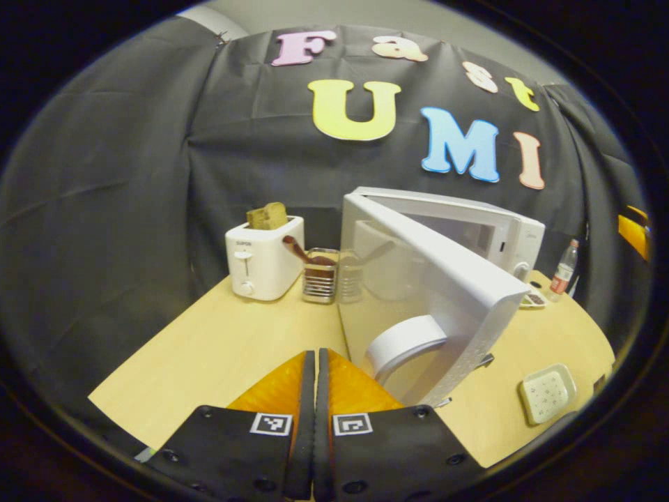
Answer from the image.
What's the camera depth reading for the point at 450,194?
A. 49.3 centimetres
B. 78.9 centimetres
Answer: B
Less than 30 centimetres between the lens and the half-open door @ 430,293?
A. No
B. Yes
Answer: B
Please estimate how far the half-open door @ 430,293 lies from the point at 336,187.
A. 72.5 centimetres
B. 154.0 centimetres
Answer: A
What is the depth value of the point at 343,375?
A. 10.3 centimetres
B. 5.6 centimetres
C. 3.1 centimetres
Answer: A
